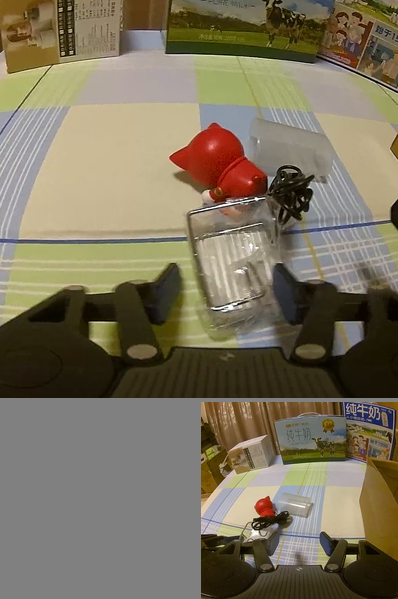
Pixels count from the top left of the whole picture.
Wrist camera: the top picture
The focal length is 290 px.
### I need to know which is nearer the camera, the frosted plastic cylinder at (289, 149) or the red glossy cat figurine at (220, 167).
red glossy cat figurine

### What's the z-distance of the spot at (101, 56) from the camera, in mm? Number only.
374

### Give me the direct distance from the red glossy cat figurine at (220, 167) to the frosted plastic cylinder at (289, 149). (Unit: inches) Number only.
2.8

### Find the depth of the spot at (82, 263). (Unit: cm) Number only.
17.4

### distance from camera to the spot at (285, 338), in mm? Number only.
153

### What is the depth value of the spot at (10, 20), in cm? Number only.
27.6

